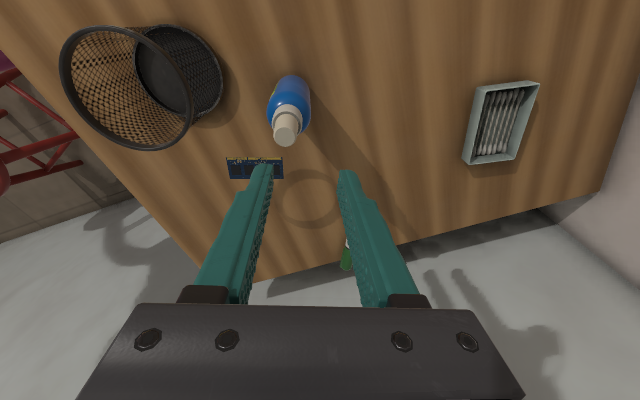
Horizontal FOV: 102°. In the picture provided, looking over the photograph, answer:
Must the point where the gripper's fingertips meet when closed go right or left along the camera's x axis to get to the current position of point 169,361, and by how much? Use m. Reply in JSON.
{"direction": "left", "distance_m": 0.019}

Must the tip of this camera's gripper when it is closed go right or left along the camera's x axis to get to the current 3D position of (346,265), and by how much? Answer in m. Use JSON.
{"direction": "right", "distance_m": 0.050}

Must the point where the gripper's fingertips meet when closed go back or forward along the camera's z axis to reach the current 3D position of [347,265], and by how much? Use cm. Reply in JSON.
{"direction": "forward", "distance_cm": 23.8}

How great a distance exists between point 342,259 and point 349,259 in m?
0.014

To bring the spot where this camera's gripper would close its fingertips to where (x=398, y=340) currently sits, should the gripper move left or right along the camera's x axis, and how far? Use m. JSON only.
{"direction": "right", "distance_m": 0.026}

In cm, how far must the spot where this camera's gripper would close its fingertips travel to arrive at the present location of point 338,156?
16.0

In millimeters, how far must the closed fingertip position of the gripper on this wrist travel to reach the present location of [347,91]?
154

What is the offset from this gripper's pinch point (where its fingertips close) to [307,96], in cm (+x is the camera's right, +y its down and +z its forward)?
(-0.2, -7.6, 5.8)

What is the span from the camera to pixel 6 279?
1.078 m

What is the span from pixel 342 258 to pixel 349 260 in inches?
0.45

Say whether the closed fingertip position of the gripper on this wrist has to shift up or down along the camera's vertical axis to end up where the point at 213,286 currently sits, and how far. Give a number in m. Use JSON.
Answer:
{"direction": "down", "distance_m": 0.038}

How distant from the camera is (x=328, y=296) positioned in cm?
51.0

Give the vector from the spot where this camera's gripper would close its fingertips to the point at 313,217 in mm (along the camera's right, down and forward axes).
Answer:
(0, 39, 204)

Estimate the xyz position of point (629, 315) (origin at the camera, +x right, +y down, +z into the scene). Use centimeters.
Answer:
(40.3, 15.1, 33.9)

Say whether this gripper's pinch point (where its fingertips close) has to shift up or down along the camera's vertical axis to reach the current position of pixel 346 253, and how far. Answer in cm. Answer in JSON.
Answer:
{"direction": "down", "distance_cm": 9.5}

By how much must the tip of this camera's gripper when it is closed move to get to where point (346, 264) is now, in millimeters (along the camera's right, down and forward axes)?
(50, 114, 237)

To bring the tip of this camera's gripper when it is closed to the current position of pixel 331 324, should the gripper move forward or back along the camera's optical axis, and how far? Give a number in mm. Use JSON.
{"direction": "back", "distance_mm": 109}

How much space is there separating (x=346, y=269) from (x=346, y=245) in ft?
0.154

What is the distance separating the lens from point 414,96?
283mm

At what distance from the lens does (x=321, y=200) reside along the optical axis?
1.165 ft
